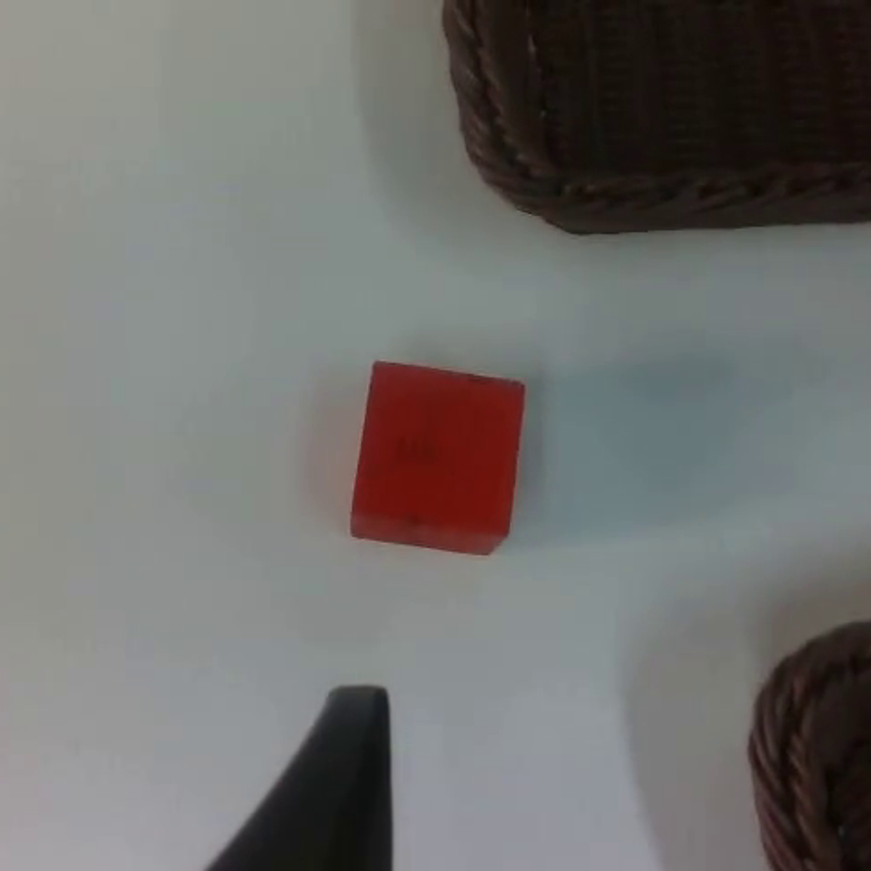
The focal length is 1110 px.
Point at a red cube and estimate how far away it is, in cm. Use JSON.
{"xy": [438, 456], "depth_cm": 33.8}
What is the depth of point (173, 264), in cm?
40.1
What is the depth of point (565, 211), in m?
0.340
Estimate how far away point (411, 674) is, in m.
0.370
